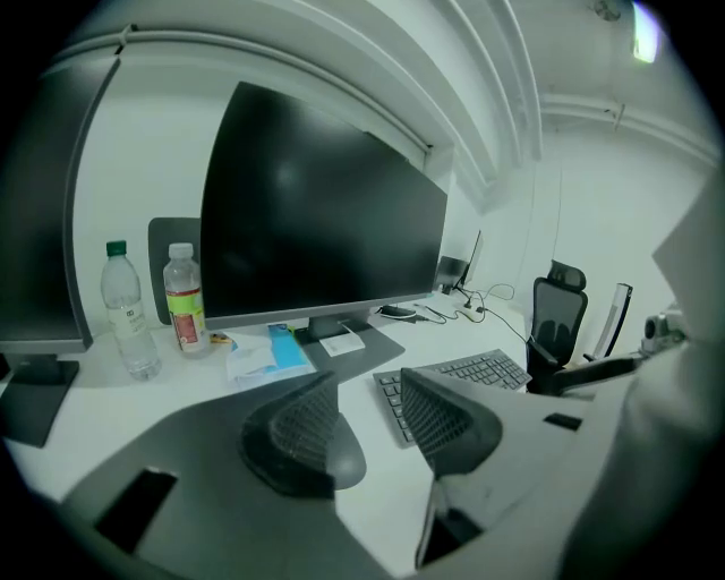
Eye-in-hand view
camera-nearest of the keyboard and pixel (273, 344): Pixel (273, 344).
